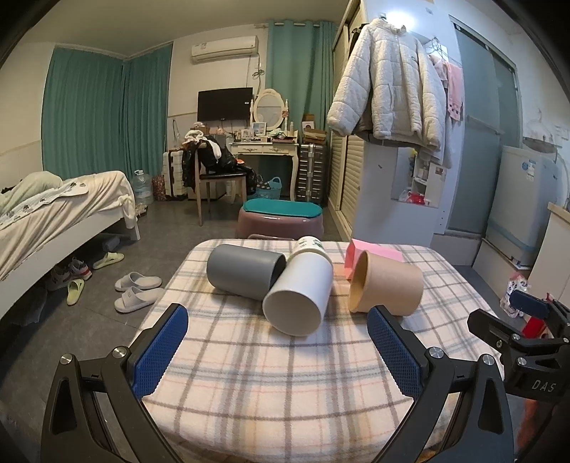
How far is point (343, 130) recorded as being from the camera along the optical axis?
84.6 centimetres

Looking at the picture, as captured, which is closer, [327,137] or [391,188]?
[391,188]

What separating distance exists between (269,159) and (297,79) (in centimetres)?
113.4

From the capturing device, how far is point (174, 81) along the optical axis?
2228mm

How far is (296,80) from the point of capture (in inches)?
84.20

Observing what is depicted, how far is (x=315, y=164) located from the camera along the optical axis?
7.266 ft

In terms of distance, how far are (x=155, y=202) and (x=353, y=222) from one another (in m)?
2.472

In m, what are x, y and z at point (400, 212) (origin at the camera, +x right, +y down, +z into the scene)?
(0.774, -0.200, 1.204)

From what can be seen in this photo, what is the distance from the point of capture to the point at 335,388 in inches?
7.27

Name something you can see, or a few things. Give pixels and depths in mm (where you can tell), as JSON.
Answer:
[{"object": "plaid-covered table", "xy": [270, 384], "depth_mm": 191}, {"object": "white cup", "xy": [297, 297], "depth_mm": 227}, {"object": "brown paper cup", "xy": [386, 285], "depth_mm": 242}, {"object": "grey cup", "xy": [246, 271], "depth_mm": 284}, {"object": "teal cushion", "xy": [283, 208], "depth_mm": 852}, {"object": "bed", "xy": [60, 210]}]

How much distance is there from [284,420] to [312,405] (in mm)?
31

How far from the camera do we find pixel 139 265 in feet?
4.088

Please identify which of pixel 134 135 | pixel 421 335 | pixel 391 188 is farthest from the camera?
pixel 134 135

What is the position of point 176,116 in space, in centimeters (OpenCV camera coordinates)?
(-141.6, -179.8, 246.9)

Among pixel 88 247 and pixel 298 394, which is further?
pixel 88 247

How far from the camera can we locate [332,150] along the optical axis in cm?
225.7

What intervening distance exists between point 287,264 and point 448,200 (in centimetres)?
149.1

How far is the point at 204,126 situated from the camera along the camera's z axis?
230.8cm
